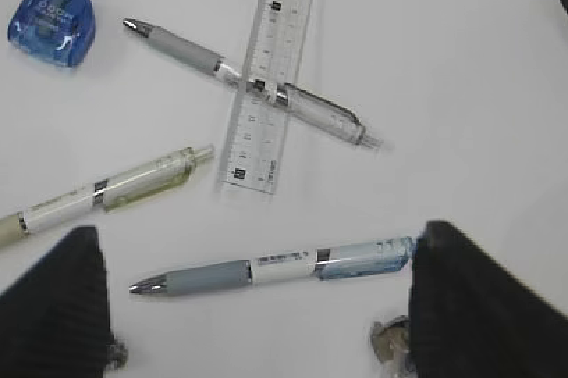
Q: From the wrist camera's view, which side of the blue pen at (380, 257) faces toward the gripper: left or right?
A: left
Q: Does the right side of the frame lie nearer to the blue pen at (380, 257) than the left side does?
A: yes
